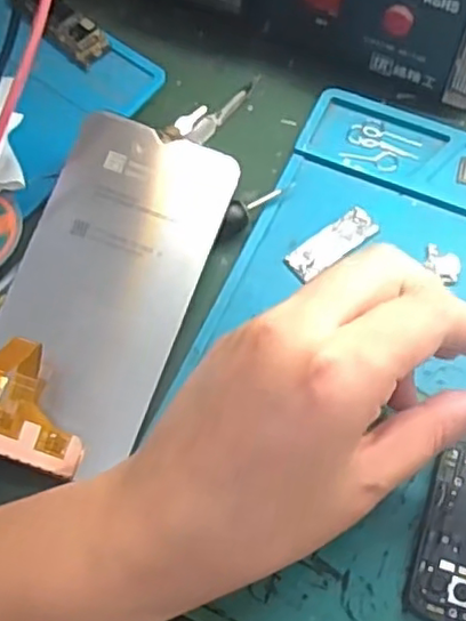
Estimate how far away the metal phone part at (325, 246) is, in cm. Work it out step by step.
Endpoints: (290, 272), (371, 217)
True size ~ 4.3 cm
Apparent size = sqrt((371 - 290)**2 + (272 - 217)**2) = 98 px
Focal length ~ 700 px
Depth = focal length * true size / apparent size = 700 * 4.3 / 98 = 30.7 cm
